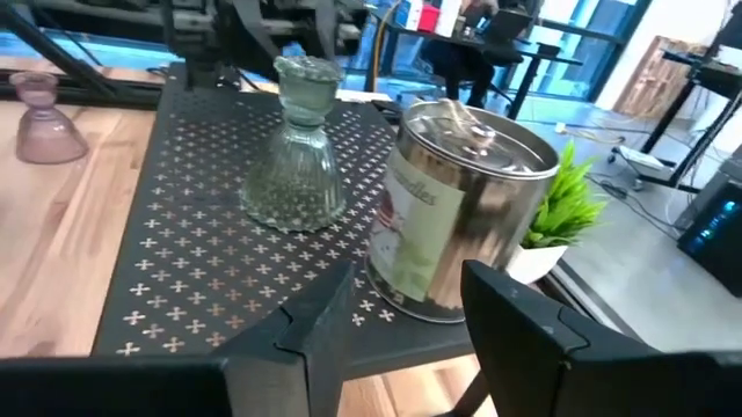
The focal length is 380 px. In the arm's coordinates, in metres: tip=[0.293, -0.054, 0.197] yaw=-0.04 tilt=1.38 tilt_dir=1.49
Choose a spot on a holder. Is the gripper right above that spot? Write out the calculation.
Holder: pixel (295, 162)
Going straight down, the gripper lands at: (370, 409)
Offset right in the image ≈ -0.054 m
Offset up in the image ≈ 0.118 m
Image right, in the arm's axes = (cos(yaw), sin(yaw)) = (cos(-0.04), sin(-0.04)) = (0.999, -0.040)
Image up, in the arm's axes = (-sin(yaw), cos(yaw)) = (0.040, 0.999)
Move = offset right · image right + offset up · image up = -0.054 · (0.999, -0.040) + 0.118 · (0.040, 0.999) = (-0.049, 0.120) m
Goal = tip + move = (0.293, -0.054) + (-0.049, 0.120) = (0.244, 0.066) m
Length of the move = √((-0.049)² + 0.120²) = 0.130 m
Lined up (within 0.02 m)? 0.130 ≥ 0.02, so no
